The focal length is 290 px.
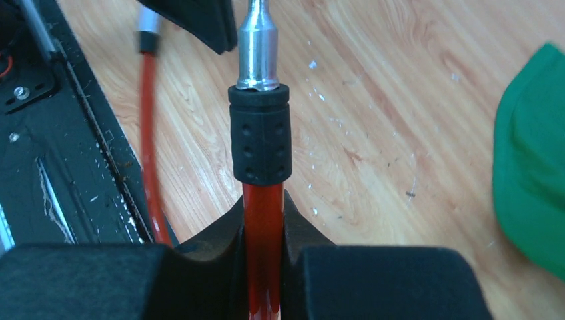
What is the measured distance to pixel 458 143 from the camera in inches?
12.01

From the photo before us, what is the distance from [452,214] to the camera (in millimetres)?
291

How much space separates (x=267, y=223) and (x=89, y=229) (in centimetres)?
29.3

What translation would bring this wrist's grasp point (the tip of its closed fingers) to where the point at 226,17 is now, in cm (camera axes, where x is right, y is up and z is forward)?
(-3.6, 12.8, 7.1)

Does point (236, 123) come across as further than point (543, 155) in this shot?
No

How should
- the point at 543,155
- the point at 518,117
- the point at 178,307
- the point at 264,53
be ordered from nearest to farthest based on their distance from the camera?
the point at 178,307, the point at 264,53, the point at 543,155, the point at 518,117

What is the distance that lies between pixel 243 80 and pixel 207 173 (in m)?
0.250

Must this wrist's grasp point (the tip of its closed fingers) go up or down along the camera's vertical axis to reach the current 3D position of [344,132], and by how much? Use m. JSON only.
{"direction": "up", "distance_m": 0.048}

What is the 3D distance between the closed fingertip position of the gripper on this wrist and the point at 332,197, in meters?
0.163

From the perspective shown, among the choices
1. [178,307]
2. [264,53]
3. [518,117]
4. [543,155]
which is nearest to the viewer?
[178,307]

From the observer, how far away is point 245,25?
0.066 metres

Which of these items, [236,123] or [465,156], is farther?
[465,156]

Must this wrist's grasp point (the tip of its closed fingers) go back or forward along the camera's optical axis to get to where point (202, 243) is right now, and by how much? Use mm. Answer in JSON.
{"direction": "back", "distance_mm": 72}

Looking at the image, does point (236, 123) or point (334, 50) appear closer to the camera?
point (236, 123)

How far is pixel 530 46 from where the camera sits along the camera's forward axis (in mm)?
324

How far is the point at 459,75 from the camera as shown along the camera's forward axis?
32.1 centimetres

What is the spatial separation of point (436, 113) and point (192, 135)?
27.1 cm

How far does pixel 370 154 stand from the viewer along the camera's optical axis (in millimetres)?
306

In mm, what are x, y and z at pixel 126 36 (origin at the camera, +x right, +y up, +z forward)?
(-187, 149, 347)

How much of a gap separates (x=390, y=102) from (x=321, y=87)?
7.8 centimetres

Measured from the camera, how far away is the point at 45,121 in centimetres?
32.5

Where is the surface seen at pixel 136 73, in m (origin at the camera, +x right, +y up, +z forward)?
(-0.169, 0.100, 0.336)

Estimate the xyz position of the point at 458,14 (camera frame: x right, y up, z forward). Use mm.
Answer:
(211, 171, 336)

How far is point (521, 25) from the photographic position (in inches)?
13.00

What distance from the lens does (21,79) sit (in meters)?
0.330

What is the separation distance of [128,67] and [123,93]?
1.30 inches

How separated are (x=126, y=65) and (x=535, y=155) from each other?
0.452 metres
